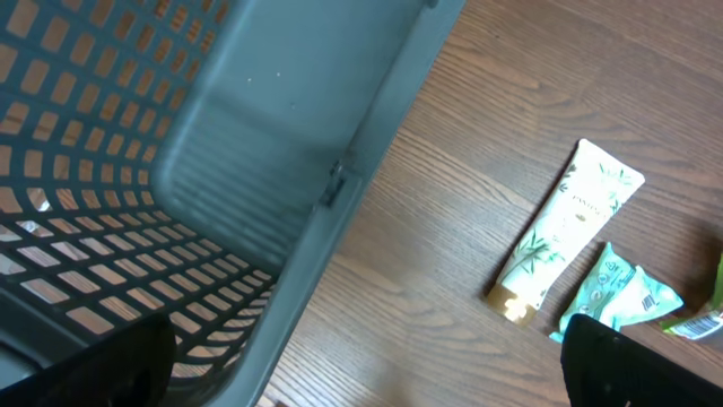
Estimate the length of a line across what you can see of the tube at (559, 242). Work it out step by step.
True size ≈ 21.0 cm
Endpoints: (511, 320), (614, 157)
Apparent size = √((614 - 511)² + (320 - 157)²) = 193 px
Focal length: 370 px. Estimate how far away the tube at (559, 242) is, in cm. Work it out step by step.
Distance = focal length · true size / apparent size = 370 · 21.0 / 193 = 40.3 cm
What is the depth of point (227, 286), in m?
0.338
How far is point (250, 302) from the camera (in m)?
0.327
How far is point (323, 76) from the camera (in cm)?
42.2
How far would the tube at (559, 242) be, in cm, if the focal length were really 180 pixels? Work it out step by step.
Distance = focal length · true size / apparent size = 180 · 21.0 / 193 = 19.6 cm
